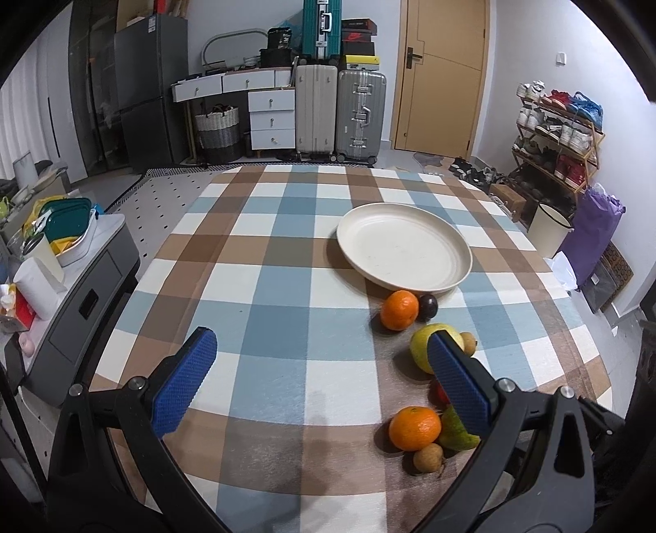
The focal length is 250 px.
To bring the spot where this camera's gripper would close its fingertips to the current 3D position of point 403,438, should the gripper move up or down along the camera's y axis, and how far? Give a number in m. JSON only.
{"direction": "down", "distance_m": 0.097}

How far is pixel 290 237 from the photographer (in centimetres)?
37.1

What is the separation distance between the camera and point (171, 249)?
0.34 metres

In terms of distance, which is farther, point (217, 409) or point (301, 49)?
point (301, 49)

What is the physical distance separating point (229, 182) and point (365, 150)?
59.44 inches

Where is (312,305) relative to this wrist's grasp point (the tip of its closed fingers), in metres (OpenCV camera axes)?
(-0.010, 0.018, 0.148)

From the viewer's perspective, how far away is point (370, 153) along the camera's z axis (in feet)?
5.92

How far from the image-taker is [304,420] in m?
0.18

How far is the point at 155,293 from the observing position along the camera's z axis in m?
0.27

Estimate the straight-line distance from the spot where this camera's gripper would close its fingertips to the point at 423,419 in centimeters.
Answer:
11.6

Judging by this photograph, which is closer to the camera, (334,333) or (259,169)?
(334,333)

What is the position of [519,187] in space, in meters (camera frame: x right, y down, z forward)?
(1.364, -0.480, 1.300)

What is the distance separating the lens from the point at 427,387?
20.3 cm

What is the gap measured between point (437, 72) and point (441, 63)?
0.356 feet

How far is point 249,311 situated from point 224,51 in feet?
7.61

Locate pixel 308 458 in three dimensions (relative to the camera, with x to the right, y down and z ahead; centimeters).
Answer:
(-1.1, 16.0, 15.3)

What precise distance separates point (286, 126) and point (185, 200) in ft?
2.97

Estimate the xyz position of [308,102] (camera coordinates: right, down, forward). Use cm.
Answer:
(-9.2, -110.6, 155.7)

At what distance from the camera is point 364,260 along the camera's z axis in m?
0.33

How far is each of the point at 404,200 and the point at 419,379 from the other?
1.213 ft

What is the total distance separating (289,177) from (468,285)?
42.1 centimetres

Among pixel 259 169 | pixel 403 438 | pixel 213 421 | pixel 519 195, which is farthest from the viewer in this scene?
pixel 519 195

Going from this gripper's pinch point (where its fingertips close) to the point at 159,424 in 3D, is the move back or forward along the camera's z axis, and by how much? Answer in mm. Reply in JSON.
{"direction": "back", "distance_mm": 77}

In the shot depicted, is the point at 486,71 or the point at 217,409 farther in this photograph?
the point at 486,71

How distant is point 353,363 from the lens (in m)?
0.23

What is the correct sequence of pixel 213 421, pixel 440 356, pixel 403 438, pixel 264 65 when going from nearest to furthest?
1. pixel 440 356
2. pixel 403 438
3. pixel 213 421
4. pixel 264 65

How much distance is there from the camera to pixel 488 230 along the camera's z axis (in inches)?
16.56
